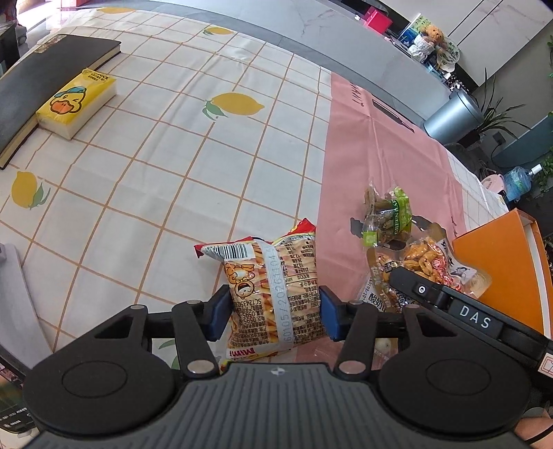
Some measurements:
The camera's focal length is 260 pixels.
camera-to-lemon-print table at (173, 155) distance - 19.7 cm
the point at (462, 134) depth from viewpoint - 127.3 cm
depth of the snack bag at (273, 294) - 13.2 cm
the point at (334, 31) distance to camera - 111.8 cm
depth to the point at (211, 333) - 9.1 cm
